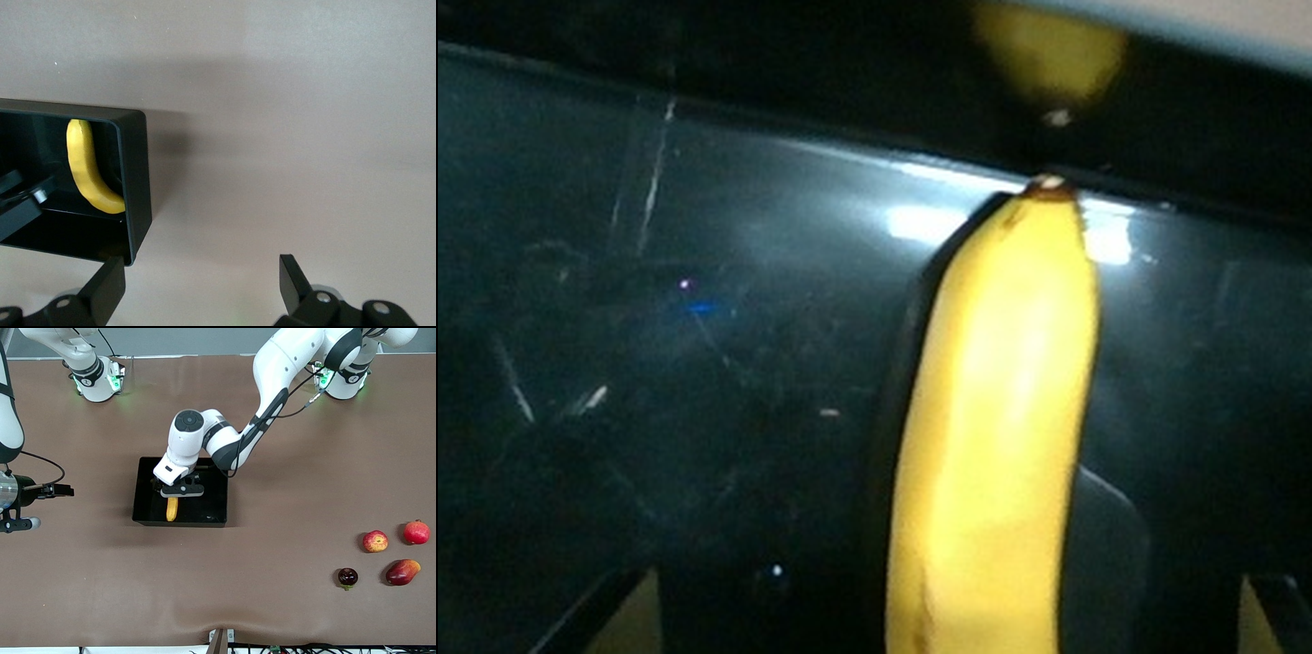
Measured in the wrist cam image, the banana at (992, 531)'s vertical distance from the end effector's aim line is 2 mm up.
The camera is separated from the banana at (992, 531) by 206 mm.
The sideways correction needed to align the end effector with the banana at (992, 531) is 6 mm right.
